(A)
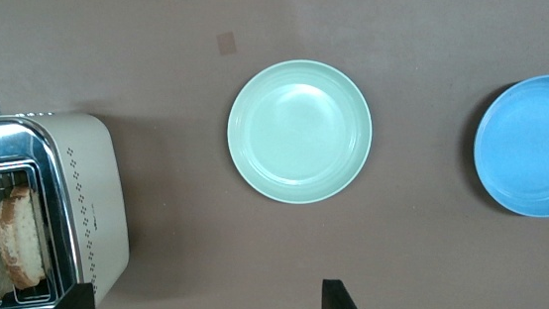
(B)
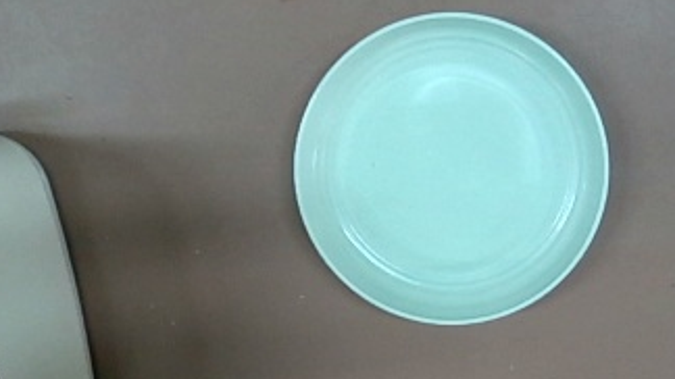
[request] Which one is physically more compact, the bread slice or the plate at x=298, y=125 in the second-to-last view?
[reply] The bread slice
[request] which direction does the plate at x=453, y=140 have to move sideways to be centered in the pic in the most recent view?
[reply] Left
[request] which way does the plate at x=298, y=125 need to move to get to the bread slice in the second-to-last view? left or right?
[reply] Left
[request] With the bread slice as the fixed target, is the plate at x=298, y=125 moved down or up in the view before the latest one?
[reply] Down
